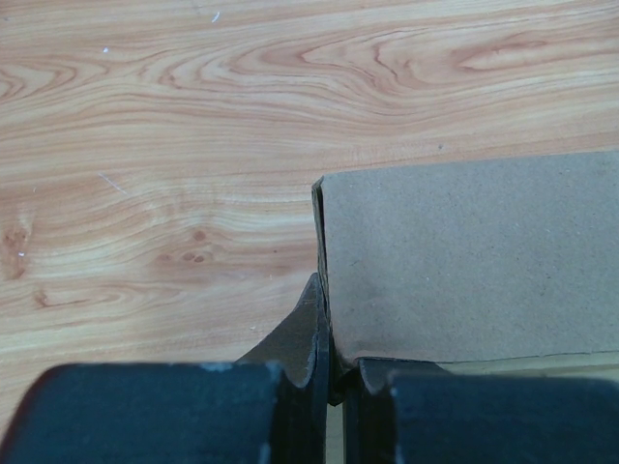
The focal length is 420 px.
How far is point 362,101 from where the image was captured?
0.212 metres

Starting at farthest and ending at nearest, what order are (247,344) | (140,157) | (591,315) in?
(140,157), (247,344), (591,315)

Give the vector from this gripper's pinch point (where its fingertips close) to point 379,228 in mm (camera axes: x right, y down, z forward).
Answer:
(6, -20, -52)

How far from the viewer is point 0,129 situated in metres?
0.235

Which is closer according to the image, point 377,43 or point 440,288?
point 440,288

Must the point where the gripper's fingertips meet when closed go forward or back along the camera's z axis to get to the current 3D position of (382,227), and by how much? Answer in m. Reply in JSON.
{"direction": "back", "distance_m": 0.052}

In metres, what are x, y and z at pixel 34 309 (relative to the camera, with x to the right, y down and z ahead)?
(-0.127, 0.036, 0.201)

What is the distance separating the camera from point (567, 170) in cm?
9.9

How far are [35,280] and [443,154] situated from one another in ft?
0.666

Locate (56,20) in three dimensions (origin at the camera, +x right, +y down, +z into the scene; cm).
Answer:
(-14.6, -12.3, 25.3)

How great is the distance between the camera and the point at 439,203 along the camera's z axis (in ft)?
0.322

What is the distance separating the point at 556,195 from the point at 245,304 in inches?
5.28

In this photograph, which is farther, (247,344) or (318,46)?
(318,46)

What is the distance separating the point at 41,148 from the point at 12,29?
0.280 feet

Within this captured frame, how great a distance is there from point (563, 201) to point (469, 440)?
0.086m

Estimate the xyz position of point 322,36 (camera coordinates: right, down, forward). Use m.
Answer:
(0.007, -0.106, 0.227)

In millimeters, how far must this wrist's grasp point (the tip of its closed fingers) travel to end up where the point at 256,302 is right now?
53

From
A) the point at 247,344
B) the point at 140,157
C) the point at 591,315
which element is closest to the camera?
the point at 591,315

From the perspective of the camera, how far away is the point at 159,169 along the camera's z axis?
0.215 m

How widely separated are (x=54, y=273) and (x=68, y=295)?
14 mm

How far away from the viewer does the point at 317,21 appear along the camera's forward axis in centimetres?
23.1

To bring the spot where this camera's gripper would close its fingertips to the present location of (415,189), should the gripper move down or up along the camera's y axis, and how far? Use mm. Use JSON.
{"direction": "up", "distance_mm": 29}

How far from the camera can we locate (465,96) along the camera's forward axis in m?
0.206

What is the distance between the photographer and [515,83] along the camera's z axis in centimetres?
20.4

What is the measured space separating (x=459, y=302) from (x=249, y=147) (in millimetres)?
150

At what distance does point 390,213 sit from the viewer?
0.098 m
